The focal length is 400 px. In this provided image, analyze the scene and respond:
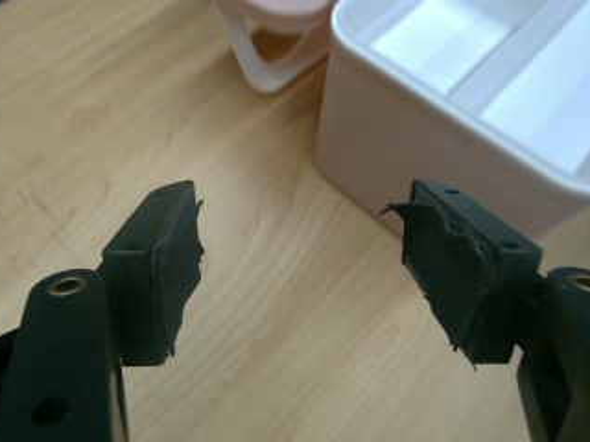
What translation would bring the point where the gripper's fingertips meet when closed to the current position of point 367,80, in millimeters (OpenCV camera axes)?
(37, -67, 96)

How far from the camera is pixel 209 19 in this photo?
386 mm

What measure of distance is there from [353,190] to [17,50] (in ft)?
1.097

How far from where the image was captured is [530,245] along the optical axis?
0.079m

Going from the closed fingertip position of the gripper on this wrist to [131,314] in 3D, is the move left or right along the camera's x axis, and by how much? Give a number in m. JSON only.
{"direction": "left", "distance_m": 0.032}

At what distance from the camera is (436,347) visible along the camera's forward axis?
0.865 ft

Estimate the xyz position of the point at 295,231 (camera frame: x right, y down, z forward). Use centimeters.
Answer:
(0.0, 0.7, 29.2)

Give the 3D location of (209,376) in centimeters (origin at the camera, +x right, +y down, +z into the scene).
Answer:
(-5.4, 9.7, 24.6)

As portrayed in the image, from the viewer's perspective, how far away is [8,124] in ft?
1.044

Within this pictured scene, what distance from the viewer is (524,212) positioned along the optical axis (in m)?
0.193

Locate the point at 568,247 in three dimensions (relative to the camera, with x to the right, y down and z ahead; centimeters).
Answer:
(20.1, 2.0, 30.2)

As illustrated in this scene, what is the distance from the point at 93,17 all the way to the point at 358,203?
31.7 cm

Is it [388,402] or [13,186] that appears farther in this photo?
[13,186]

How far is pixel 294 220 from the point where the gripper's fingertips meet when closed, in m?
0.188

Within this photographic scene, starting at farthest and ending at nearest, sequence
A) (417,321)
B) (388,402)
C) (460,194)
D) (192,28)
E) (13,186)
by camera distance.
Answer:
1. (192,28)
2. (13,186)
3. (417,321)
4. (388,402)
5. (460,194)

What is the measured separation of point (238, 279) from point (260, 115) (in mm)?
144

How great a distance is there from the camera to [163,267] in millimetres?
79

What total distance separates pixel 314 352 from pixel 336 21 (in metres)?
0.193

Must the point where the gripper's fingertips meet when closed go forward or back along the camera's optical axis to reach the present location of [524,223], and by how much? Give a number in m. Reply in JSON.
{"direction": "forward", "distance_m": 0.091}

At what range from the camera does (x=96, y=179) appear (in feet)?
0.985

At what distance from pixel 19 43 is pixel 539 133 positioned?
1.407 feet

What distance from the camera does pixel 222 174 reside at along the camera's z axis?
12.17 inches

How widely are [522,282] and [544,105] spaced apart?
0.180 m

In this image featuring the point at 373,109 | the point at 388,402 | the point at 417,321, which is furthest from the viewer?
the point at 417,321

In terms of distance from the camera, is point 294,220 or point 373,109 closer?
point 373,109

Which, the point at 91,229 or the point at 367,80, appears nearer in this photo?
the point at 367,80

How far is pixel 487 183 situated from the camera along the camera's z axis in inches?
7.72
